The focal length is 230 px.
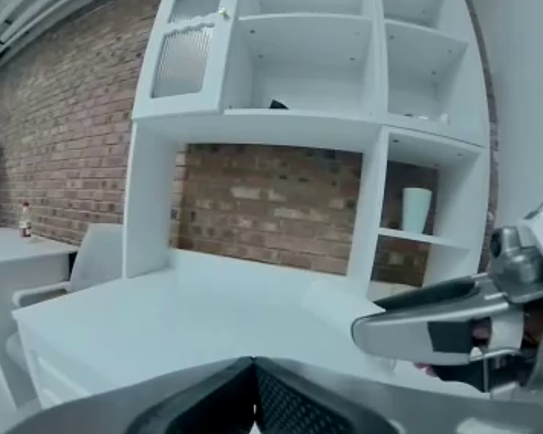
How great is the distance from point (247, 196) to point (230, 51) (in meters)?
0.507

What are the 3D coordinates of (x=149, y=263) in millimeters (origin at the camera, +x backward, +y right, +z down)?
(-769, -448, 164)

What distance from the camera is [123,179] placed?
1.028 meters

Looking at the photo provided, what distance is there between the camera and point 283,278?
2.595 ft

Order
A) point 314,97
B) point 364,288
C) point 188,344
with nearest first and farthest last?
point 188,344 → point 364,288 → point 314,97

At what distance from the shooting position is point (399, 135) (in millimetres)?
526

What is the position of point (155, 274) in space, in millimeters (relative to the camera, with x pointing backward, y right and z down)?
(-760, -421, 201)

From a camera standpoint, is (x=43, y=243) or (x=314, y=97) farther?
(x=43, y=243)

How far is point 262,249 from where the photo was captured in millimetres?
897

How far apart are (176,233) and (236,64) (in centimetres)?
69.4

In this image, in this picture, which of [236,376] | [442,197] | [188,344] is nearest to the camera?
[236,376]

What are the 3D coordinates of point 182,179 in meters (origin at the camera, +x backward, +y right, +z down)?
(-0.962, -0.380, -0.168)

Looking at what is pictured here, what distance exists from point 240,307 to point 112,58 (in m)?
1.547

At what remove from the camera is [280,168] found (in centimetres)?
89.0

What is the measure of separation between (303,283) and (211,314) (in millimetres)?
366

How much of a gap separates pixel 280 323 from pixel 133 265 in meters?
0.524

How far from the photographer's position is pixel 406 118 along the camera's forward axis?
515mm

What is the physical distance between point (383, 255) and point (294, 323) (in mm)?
485

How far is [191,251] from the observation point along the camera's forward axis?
865 millimetres

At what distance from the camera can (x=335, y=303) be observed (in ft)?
0.554

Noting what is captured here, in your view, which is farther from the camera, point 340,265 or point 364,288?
point 340,265

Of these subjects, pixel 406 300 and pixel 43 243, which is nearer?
pixel 406 300

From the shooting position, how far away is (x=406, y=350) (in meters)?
0.116
